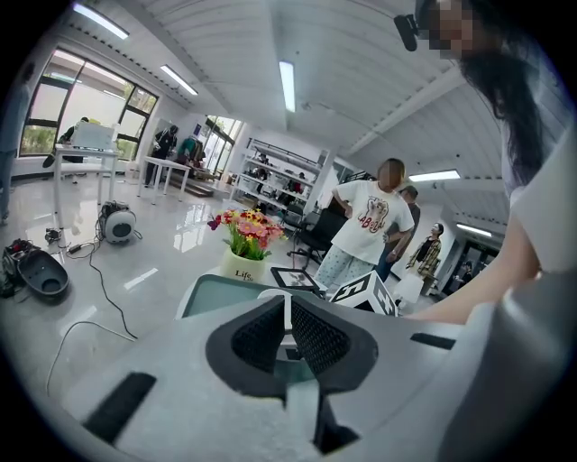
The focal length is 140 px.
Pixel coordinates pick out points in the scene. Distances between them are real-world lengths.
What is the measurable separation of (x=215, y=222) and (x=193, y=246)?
1.523 metres

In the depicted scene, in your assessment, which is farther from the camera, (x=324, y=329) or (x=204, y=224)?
(x=204, y=224)

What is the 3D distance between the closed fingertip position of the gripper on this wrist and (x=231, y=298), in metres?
0.244

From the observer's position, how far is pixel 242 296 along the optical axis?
0.301 meters

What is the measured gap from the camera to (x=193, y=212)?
2.296 meters

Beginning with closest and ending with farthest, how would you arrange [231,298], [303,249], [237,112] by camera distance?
[231,298]
[303,249]
[237,112]

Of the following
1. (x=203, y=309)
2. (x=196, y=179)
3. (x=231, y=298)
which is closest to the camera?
(x=203, y=309)

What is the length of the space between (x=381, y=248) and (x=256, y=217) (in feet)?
3.659

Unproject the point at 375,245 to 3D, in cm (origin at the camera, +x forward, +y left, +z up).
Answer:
(101.8, -71.8, -13.5)

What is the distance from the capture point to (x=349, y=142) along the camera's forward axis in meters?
2.962

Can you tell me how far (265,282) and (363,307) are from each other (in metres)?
0.320

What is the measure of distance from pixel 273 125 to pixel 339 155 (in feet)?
6.935

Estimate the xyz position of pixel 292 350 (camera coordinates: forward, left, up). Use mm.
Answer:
(209, -7, -230)

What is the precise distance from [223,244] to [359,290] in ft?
6.359

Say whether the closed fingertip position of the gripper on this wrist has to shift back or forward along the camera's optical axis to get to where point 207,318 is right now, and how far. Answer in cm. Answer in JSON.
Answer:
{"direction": "back", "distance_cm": 4.4}

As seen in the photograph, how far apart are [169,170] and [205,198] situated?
1.298m

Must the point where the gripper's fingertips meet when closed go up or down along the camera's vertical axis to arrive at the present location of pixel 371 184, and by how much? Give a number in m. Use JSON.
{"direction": "up", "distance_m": 0.422}

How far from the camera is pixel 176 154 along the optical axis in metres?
3.577

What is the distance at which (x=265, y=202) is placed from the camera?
3.844 meters

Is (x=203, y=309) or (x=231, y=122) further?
(x=231, y=122)

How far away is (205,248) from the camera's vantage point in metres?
1.525

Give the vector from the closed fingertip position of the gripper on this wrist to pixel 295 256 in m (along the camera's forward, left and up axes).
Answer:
(2.281, -0.105, -0.428)

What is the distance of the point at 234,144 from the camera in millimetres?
4774

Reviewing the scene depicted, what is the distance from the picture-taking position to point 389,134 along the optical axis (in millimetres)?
1970

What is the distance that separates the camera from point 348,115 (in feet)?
6.703

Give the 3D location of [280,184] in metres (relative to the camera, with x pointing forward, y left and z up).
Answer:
(3.412, 0.208, 1.165)

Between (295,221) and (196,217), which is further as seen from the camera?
(295,221)
